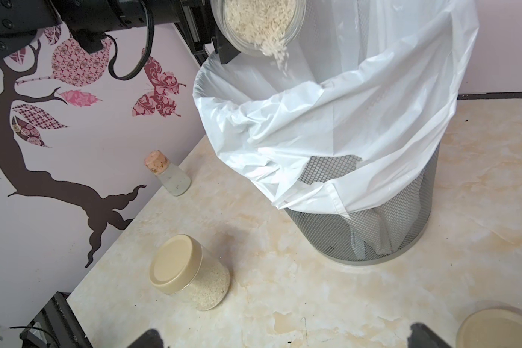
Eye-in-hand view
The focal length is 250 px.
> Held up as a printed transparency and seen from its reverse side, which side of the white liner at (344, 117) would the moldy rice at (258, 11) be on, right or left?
right
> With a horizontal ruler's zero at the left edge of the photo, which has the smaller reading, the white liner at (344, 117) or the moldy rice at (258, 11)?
the moldy rice
